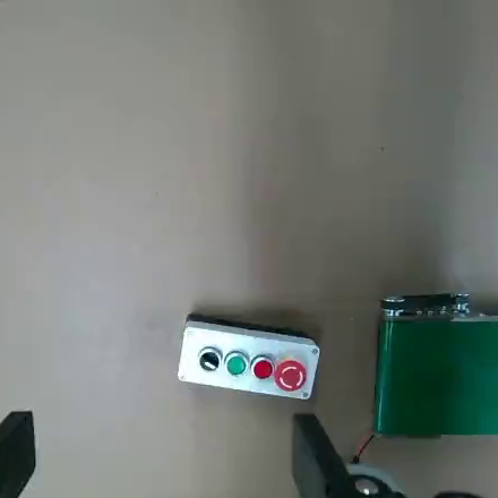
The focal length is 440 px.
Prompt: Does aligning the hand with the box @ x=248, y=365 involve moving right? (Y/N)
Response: Y

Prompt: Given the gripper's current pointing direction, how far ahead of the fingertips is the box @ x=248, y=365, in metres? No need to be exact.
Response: 0.38 m

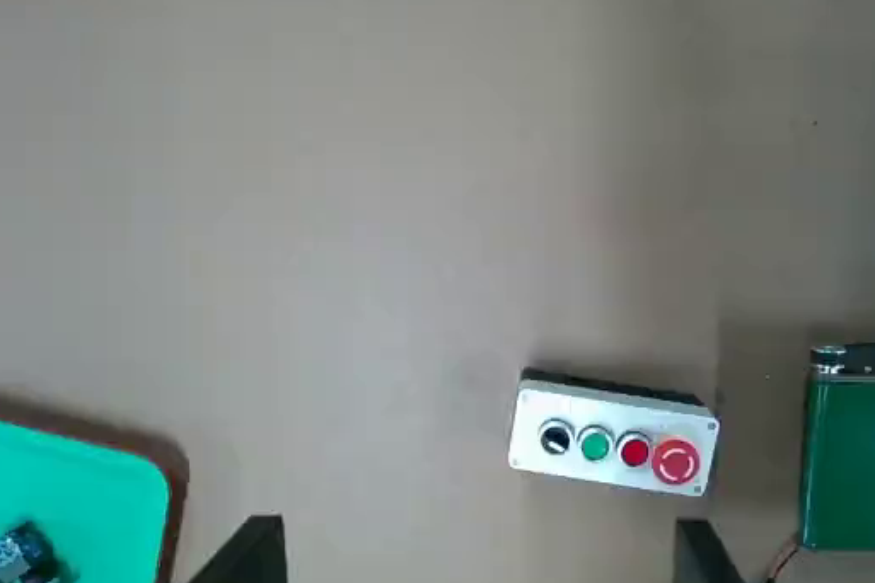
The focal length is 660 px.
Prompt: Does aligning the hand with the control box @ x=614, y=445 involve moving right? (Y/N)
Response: Y

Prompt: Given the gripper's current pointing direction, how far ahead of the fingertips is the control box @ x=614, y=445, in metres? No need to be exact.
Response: 0.39 m

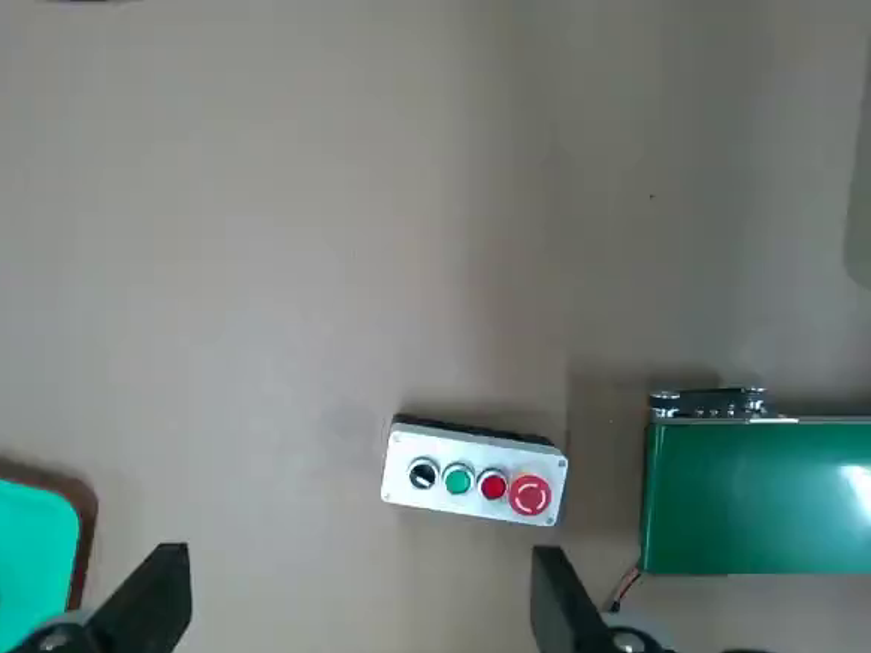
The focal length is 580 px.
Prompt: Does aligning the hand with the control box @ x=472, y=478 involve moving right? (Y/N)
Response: Y

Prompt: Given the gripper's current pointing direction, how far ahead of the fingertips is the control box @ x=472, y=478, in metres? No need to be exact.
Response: 0.38 m

